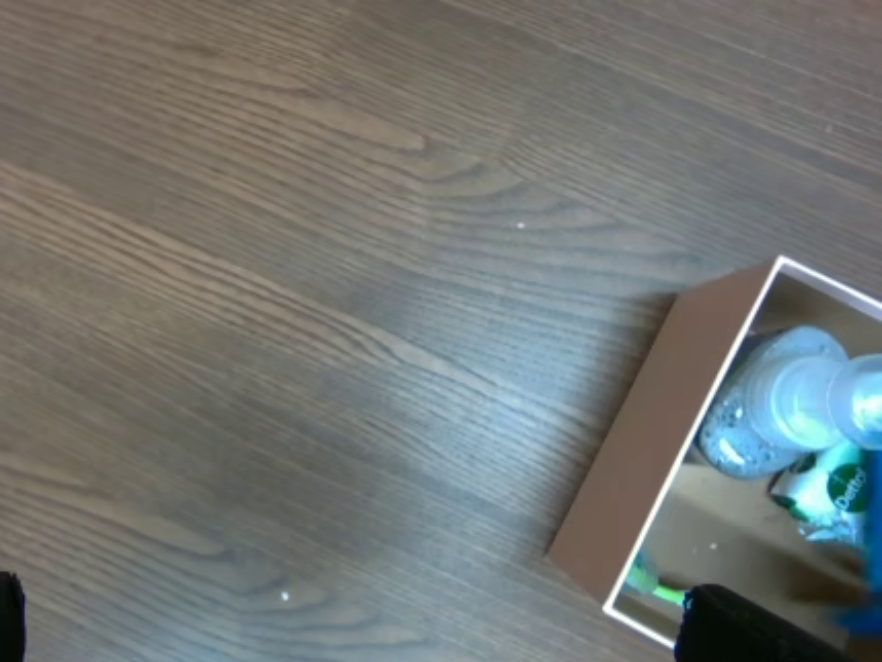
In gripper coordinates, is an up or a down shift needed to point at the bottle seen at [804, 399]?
In the gripper's frame, the vertical direction toward the bottle seen at [804, 399] is down.
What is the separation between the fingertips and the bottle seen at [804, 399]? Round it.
The gap between the jaw tips and the bottle seen at [804, 399] is about 10 inches.
